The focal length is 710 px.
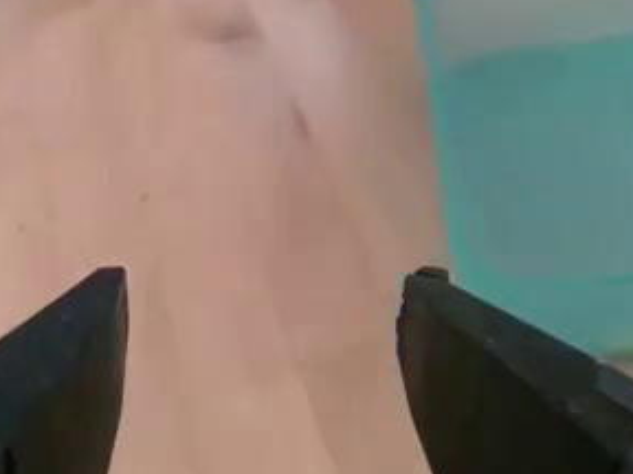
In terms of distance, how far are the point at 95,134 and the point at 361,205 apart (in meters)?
0.16

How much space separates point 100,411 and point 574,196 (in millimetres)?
273

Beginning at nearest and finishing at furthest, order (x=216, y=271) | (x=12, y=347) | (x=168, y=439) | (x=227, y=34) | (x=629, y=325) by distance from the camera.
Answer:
(x=12, y=347) → (x=629, y=325) → (x=168, y=439) → (x=216, y=271) → (x=227, y=34)

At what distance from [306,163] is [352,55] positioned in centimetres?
7.7

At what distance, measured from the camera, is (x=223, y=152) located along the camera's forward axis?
36.7 cm

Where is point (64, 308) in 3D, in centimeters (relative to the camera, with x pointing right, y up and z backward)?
(-3.1, -0.9, -8.4)

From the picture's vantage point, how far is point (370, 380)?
28.6cm

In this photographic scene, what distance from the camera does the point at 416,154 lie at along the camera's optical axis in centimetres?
34.5

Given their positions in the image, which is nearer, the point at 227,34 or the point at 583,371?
the point at 583,371

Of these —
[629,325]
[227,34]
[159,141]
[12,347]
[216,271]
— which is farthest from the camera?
[227,34]

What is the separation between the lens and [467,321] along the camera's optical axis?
91mm

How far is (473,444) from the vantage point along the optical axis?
88mm

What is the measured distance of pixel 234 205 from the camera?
0.34 m

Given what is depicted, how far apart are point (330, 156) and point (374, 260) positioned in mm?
64

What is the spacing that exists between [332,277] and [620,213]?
0.390 ft

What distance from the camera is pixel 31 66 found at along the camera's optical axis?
44.1 cm

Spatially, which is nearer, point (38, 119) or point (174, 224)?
point (174, 224)

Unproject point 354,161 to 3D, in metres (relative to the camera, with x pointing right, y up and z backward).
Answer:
(0.017, 0.037, -0.349)

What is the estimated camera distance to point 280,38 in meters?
0.41

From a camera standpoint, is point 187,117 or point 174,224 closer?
point 174,224

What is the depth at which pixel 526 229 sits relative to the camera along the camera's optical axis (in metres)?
0.31

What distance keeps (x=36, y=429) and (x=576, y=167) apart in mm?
303

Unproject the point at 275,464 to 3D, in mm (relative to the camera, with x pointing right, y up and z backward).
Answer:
(-16, -85, -273)
